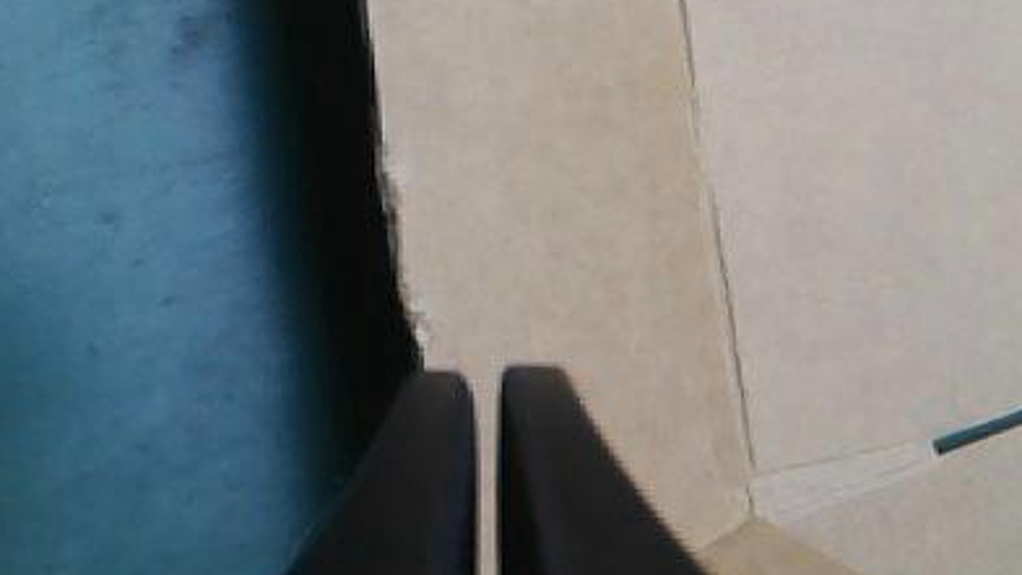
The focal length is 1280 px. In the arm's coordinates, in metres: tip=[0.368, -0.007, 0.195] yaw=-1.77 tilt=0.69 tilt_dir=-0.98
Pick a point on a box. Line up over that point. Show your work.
Box: pixel (906, 35)
Spot straight below the gripper: (143, 379)
Offset right in the picture ~ 0.190 m
Offset up in the picture ~ 0.072 m
Picture right, in the arm's axes = (cos(yaw), sin(yaw)) = (cos(-1.77), sin(-1.77)) = (-0.198, -0.980)
Picture up, in the arm's axes = (-sin(yaw), cos(yaw)) = (0.980, -0.198)
Move = offset right * picture right + offset up * picture up = 0.190 * (-0.198, -0.980) + 0.072 * (0.980, -0.198) = (0.033, -0.200) m
Goal = tip + move = (0.368, -0.007) + (0.033, -0.200) = (0.401, -0.207) m
Distance to move = sqrt(0.033**2 + (-0.200)**2) = 0.203 m
Lined up before the move (within 0.02 m)? 0.203 >= 0.02, so no
